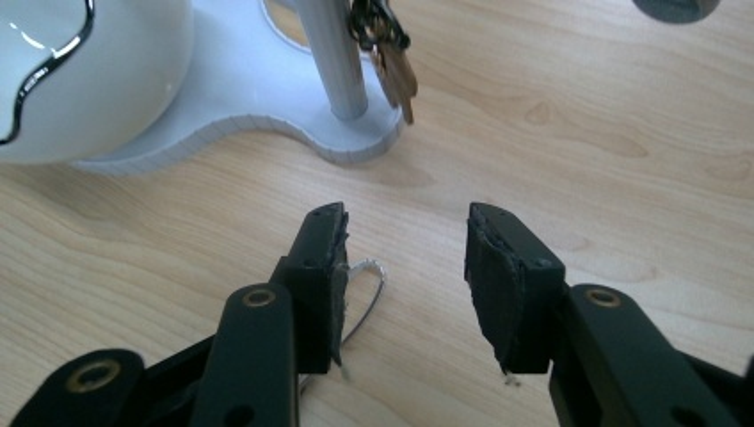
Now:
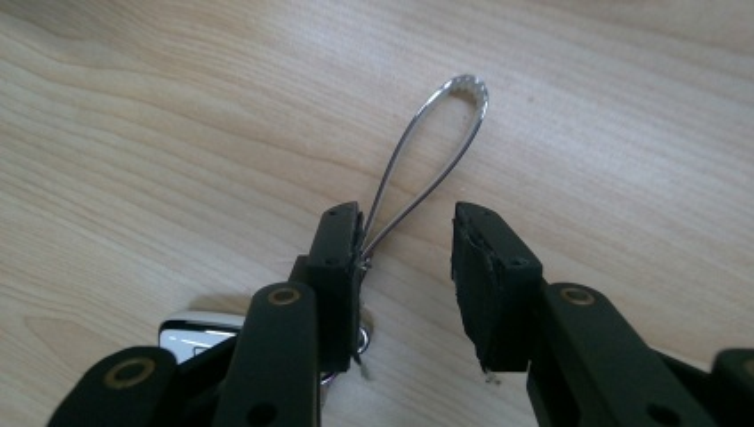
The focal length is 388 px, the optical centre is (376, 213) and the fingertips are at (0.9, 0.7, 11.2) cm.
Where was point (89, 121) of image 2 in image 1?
[91, 279]
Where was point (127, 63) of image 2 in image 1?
[131, 237]
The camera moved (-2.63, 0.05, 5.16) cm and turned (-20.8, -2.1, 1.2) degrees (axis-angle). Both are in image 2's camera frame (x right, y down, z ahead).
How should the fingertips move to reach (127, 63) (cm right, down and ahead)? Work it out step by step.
Match in image 1: (131, 237)
Lens distortion: small, but the parallax is too slight for a reliable depth
Depth ≈ 15.5 cm
Right of the camera ≈ -10.1 cm
Down from the camera ≈ -6.1 cm
From the fingertips = (right, down, depth) - fingertips = (-10.1, -6.1, 15.5) - (0.9, 0.7, 11.2) = (-11.0, -6.8, 4.3) cm
Would the fingertips close on that exact spot? no
